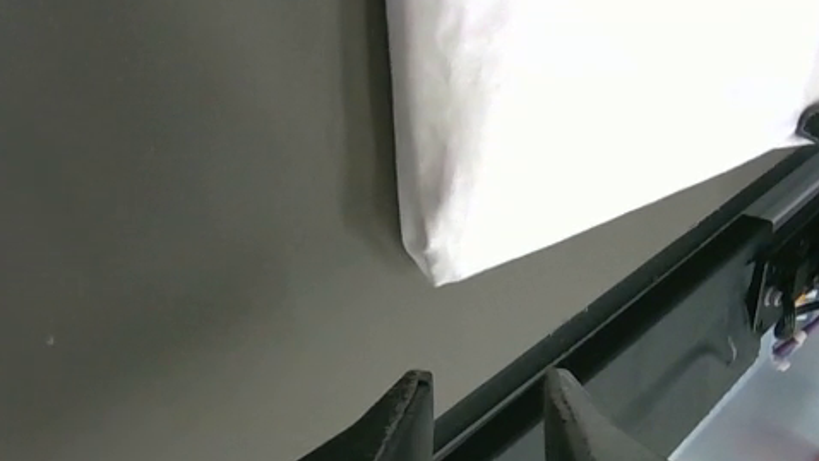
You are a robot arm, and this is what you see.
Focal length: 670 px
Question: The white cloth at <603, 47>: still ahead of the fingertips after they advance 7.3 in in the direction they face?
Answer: no

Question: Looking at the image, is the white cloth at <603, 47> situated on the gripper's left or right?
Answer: Confirmed: right.

